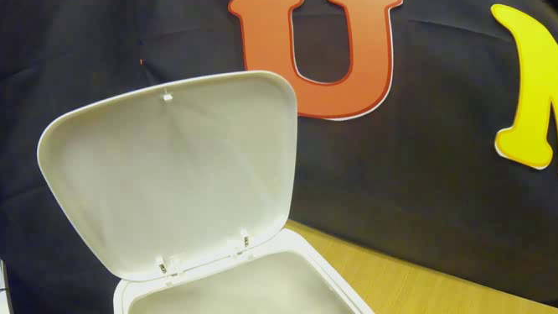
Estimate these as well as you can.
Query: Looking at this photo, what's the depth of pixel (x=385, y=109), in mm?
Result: ~414 millimeters
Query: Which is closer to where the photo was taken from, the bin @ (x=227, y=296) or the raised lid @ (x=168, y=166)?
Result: The raised lid
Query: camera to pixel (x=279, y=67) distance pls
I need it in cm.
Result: ~48.6 centimeters
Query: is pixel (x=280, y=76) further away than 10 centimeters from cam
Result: Yes
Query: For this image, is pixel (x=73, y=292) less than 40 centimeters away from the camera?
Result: No
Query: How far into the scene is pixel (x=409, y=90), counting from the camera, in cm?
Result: ~38.0 centimeters
